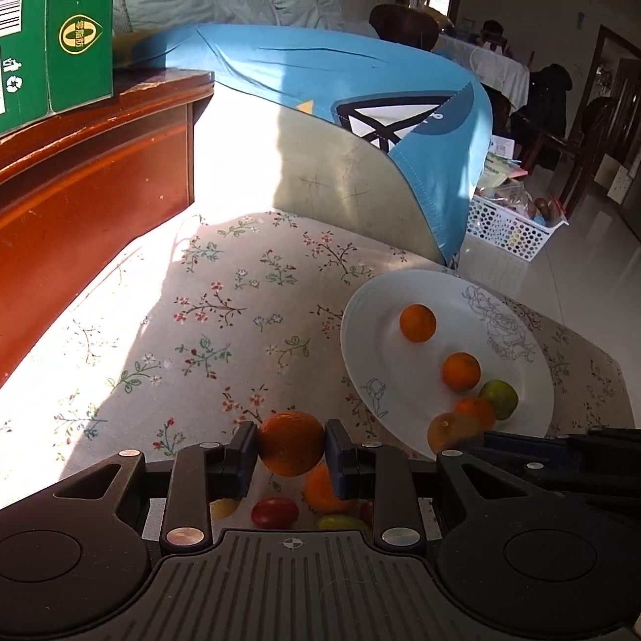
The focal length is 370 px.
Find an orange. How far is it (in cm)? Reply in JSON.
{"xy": [292, 439], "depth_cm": 14.0}
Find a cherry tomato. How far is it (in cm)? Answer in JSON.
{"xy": [278, 513], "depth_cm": 19.2}
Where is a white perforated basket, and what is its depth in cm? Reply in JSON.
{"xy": [500, 226], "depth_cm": 107.6}
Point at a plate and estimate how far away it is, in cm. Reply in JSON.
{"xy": [396, 374], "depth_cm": 27.6}
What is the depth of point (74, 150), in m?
0.224
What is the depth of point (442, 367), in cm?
28.9
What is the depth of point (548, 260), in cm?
115.9
